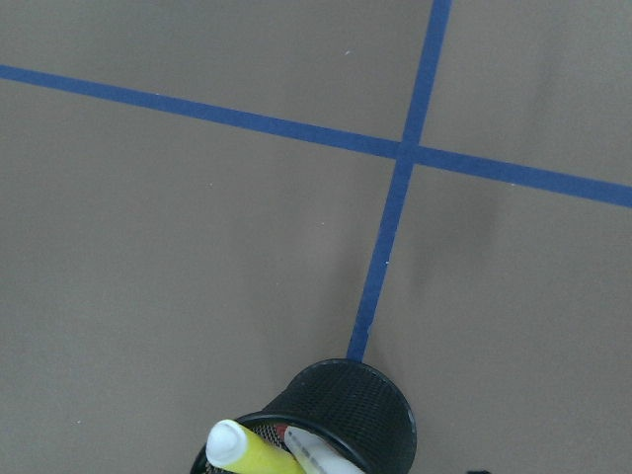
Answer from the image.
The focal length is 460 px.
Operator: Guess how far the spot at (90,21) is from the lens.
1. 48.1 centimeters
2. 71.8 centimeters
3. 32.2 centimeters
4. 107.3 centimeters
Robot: 3. 32.2 centimeters
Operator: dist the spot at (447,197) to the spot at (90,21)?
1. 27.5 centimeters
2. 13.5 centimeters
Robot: 1. 27.5 centimeters
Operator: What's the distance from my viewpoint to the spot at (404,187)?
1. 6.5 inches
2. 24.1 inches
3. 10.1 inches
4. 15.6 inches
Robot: 3. 10.1 inches
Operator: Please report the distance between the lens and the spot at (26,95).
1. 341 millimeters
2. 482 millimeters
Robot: 1. 341 millimeters
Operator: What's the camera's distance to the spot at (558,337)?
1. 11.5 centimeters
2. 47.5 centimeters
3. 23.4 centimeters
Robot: 3. 23.4 centimeters
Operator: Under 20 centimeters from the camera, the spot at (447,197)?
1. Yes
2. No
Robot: 2. No
